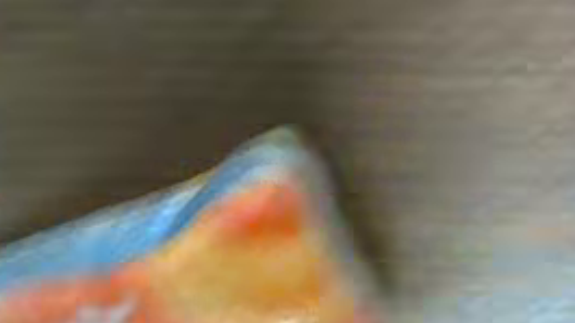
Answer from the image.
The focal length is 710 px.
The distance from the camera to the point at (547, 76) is 0.12 metres.
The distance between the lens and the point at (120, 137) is 0.12 metres.
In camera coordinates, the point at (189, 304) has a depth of 0.10 metres.
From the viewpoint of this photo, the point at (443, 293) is 0.12 metres away.
